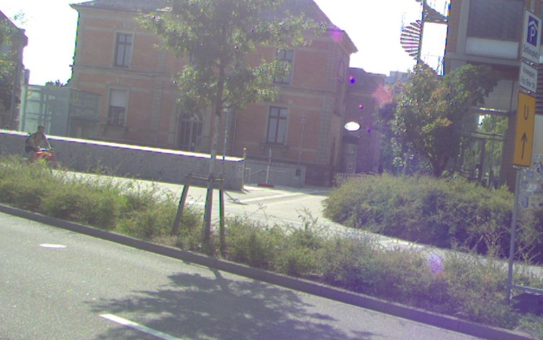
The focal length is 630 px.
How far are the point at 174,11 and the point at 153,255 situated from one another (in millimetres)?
3775

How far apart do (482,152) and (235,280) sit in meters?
26.9

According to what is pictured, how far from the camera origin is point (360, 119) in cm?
7422

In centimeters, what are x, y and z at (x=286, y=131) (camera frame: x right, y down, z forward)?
(125, -270, 4605)

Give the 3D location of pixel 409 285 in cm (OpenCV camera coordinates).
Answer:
(179, 144, 792)

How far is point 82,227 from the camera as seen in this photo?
11.9 m

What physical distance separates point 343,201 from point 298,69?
29782 mm

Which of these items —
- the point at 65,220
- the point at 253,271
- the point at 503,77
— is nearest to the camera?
the point at 253,271

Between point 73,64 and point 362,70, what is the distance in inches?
1449

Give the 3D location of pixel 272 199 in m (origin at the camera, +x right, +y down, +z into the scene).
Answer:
(0.09, 1.12, 25.14)

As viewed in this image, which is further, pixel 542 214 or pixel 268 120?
pixel 268 120

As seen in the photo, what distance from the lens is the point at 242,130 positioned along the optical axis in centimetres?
4701

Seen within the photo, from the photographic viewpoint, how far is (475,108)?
1292 inches

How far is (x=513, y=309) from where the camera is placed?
709cm

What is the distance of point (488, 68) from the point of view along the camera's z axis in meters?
27.4

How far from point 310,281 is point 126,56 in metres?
44.0

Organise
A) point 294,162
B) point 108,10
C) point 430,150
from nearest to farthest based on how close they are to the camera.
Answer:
point 430,150, point 294,162, point 108,10

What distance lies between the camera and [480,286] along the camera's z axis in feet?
25.1

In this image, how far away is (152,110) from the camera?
48181 millimetres

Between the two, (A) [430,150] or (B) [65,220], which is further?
(A) [430,150]

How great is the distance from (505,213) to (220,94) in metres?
6.70

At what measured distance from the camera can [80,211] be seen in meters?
13.0

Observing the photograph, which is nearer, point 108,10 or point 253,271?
point 253,271
